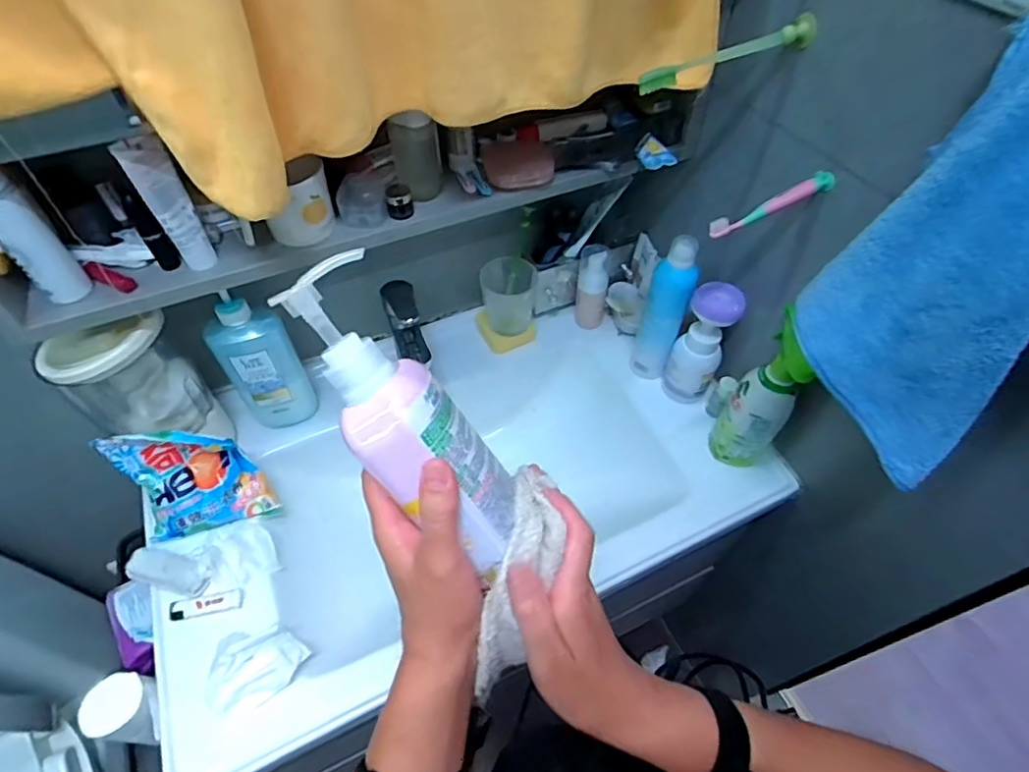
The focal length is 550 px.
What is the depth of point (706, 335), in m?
0.734
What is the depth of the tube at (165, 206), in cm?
50.8
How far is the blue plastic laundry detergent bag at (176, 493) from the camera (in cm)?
67.2
